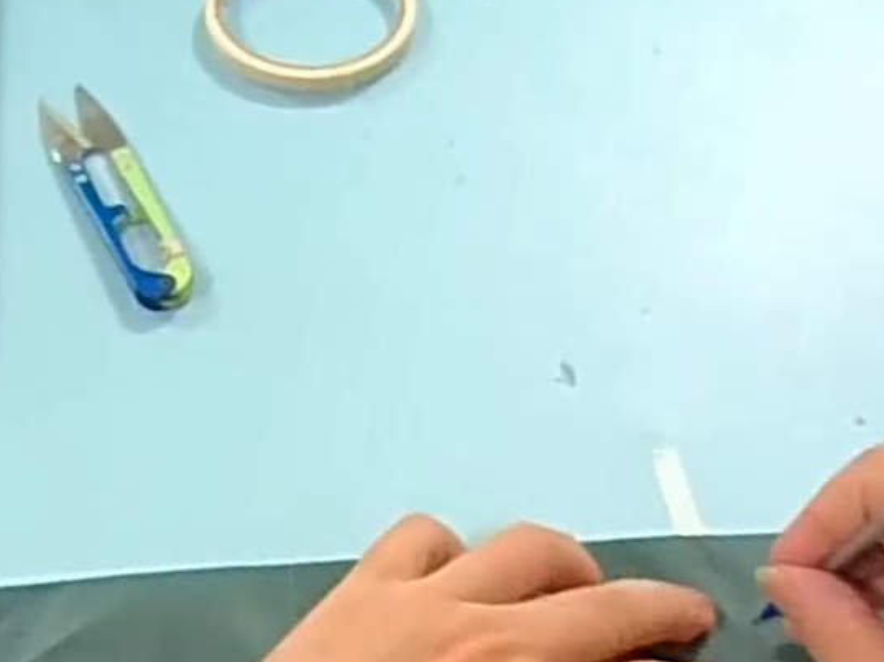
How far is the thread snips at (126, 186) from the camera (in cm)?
48.5
